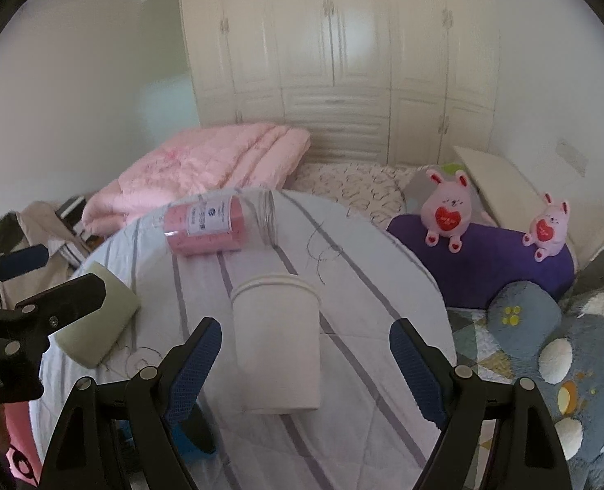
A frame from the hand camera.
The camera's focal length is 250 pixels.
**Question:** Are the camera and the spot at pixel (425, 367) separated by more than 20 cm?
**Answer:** No.

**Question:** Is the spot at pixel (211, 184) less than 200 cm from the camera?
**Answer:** Yes.

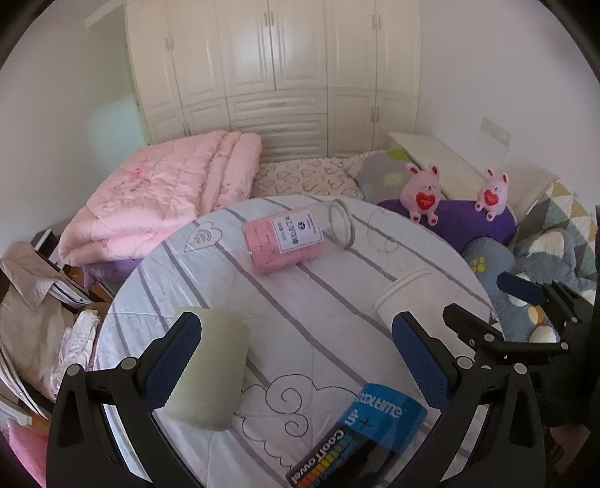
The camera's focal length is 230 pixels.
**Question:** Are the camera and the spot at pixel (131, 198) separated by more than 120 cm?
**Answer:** No.

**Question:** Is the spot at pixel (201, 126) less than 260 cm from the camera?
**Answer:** Yes.

